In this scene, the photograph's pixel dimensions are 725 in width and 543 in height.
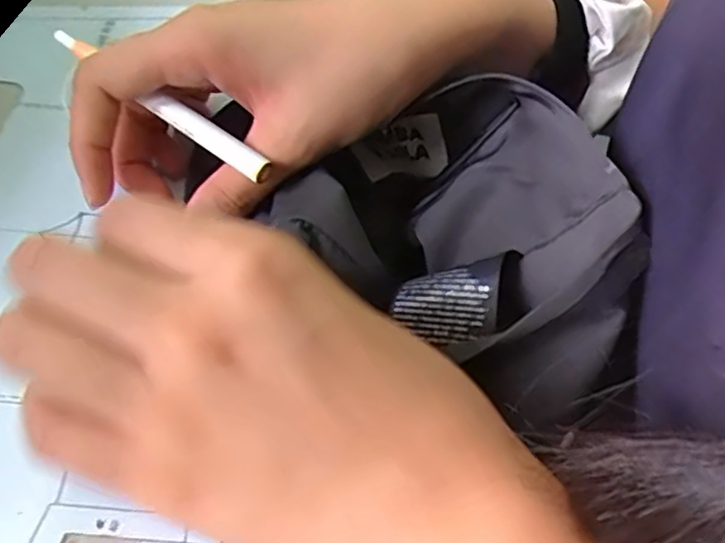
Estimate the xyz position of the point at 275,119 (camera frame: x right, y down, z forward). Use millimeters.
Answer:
(-31, -54, 233)

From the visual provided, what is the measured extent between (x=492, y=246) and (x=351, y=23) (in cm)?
9.0

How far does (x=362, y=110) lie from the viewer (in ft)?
0.764

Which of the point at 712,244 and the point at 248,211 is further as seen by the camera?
the point at 248,211

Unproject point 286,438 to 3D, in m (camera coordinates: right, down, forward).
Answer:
(-0.017, 0.037, 0.148)

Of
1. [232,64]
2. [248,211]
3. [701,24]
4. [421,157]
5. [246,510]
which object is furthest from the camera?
[421,157]

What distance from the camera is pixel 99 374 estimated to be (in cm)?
15.2

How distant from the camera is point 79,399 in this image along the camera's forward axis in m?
0.152

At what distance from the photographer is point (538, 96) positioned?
231mm

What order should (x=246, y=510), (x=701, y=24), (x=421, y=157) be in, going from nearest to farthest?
1. (x=246, y=510)
2. (x=701, y=24)
3. (x=421, y=157)

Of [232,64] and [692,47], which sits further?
[232,64]

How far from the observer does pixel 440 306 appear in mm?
212

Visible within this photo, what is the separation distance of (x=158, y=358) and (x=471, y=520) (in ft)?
0.261

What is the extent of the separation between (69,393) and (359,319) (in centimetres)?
7.1

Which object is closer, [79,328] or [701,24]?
[79,328]

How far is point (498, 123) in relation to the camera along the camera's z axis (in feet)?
0.835

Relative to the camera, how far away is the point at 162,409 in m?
0.150

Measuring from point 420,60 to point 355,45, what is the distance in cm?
2.7

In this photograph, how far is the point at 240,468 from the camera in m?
0.148

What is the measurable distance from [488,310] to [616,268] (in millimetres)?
40

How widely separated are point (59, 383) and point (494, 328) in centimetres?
12.5

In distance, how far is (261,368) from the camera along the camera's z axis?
147mm

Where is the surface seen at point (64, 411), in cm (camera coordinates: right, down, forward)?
(-6.9, 3.3, 15.3)
